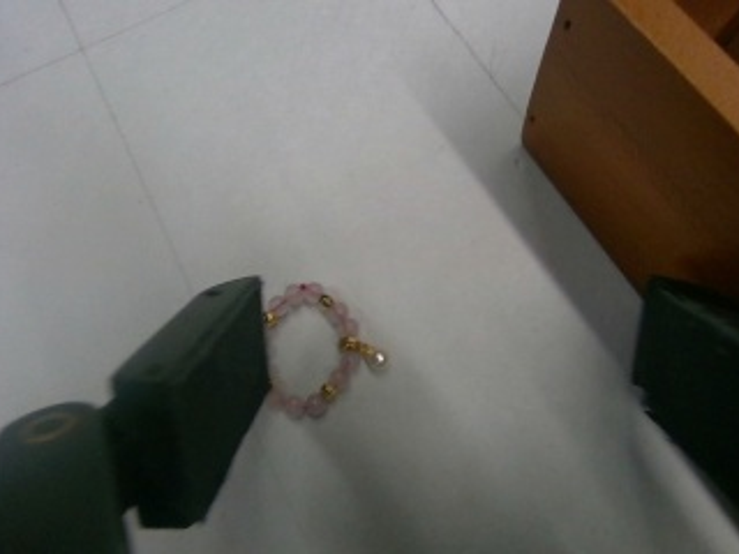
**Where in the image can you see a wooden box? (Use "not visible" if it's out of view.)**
(700, 148)

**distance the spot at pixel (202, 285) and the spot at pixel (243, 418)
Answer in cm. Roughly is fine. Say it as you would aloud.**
five centimetres

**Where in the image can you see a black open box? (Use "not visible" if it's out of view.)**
not visible

